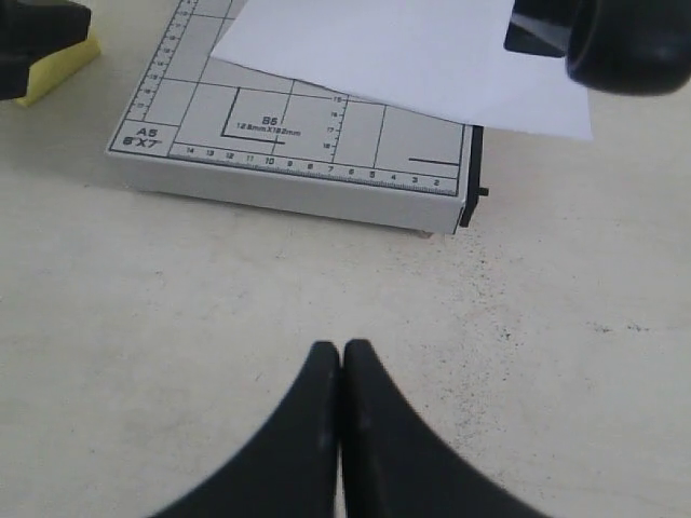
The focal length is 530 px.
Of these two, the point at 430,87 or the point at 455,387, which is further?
the point at 430,87

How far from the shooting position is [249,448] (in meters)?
0.075

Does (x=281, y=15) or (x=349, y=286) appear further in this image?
(x=281, y=15)

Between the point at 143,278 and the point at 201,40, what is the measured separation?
0.138 meters

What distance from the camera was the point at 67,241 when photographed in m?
0.287

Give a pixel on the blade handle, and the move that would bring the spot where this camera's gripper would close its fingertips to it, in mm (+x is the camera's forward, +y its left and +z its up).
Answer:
[632, 44], offset (-40, -43, 60)

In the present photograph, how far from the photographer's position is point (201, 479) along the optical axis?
22.6 cm

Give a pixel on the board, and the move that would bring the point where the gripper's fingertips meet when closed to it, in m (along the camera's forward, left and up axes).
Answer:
(293, 141), offset (0.144, 0.025, 0.079)

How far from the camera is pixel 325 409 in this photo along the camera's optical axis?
8.7cm

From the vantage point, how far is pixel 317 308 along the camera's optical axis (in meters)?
0.261

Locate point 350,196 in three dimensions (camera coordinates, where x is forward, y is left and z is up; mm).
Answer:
(257, -3, 19)

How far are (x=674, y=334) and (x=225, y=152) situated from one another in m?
0.227

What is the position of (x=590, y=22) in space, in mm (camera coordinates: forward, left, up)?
(83, -38, 33)

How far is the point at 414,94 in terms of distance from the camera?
0.275 m

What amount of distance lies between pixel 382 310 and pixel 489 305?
51mm

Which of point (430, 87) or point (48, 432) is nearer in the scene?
point (48, 432)

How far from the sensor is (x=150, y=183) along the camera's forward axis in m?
0.284

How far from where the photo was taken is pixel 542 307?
0.837ft

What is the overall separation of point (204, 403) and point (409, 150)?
151 millimetres
